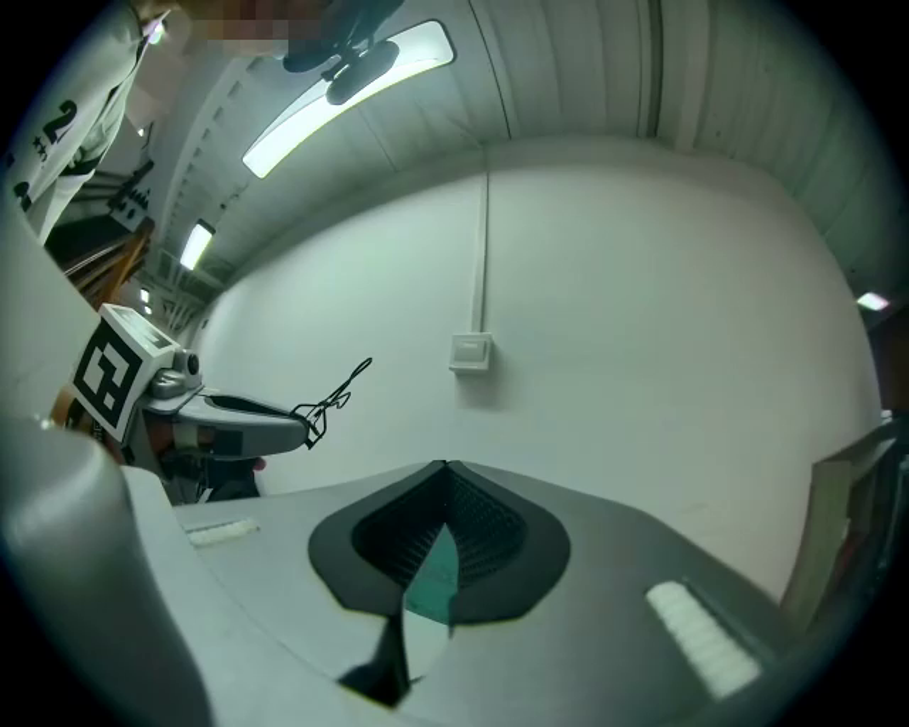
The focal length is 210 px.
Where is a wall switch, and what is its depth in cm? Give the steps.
Location: (472, 350)
Opposite edges: (450, 352), (490, 352)
Apparent size = 490 − 450 = 40 px
True size ≈ 8.4 cm
Depth = focal length × true size / apparent size = 210 × 8.4 / 40 = 44.1 cm
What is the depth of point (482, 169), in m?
0.764
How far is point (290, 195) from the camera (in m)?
1.161
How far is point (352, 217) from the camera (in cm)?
98.7
